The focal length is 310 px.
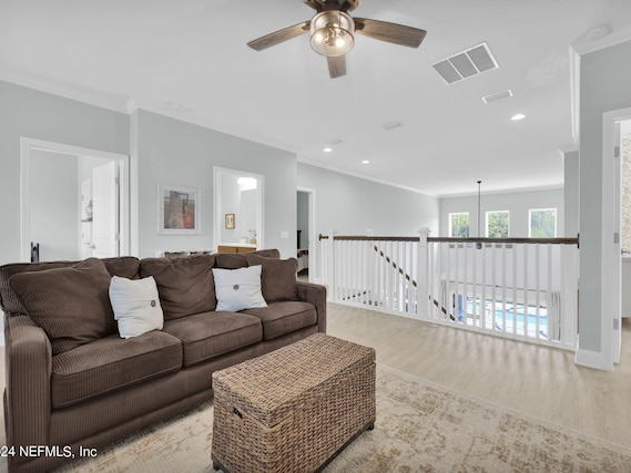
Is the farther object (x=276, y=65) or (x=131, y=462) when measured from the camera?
(x=276, y=65)

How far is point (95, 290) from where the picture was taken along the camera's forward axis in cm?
202

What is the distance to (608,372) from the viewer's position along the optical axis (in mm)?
2394

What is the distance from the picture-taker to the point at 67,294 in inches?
73.8

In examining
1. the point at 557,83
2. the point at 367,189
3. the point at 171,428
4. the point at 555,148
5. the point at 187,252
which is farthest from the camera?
the point at 367,189

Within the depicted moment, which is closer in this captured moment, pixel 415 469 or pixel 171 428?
pixel 415 469

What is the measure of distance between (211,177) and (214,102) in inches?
43.0

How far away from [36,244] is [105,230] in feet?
7.53

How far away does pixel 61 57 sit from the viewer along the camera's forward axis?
293 cm

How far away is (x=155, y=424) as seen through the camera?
1.87m

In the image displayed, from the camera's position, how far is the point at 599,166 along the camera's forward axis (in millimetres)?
2457

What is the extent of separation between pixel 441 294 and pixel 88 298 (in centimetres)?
416

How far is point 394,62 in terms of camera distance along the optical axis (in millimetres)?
2813

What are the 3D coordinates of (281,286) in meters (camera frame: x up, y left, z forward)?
(-0.47, 0.32, 2.96)

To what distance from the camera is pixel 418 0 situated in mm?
2061

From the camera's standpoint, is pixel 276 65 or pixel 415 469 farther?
pixel 276 65

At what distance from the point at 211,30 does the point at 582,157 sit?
127 inches

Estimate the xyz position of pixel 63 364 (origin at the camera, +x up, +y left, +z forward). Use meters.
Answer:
(-0.62, 1.21, 1.56)

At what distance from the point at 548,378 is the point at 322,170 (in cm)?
549

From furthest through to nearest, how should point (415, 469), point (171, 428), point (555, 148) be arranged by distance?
point (555, 148) > point (171, 428) > point (415, 469)

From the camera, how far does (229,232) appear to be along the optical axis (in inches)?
279

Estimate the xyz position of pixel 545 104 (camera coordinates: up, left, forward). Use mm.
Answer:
(1580, -2753, 3621)

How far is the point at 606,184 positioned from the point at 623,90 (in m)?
0.74
